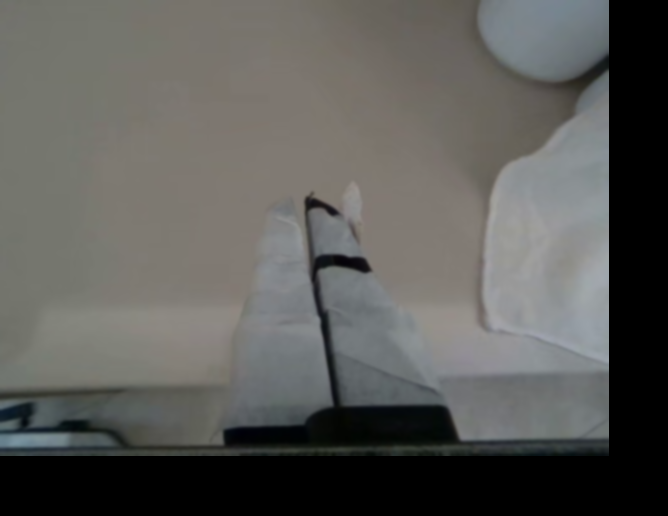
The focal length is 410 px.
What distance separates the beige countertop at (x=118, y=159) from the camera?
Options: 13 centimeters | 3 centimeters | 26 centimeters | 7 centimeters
26 centimeters
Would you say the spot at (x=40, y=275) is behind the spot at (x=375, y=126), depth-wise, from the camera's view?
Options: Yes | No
No
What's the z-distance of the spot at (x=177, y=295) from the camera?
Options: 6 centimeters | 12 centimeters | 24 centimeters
24 centimeters
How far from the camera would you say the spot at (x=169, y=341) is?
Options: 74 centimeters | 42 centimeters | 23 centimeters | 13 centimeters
23 centimeters
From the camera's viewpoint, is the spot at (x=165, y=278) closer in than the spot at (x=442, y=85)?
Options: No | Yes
Yes
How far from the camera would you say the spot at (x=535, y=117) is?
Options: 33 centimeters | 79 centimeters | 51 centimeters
33 centimeters
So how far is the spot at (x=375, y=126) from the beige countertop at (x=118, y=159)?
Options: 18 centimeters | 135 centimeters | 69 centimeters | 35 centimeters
18 centimeters
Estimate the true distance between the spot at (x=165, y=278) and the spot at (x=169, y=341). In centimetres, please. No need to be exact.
4 centimeters
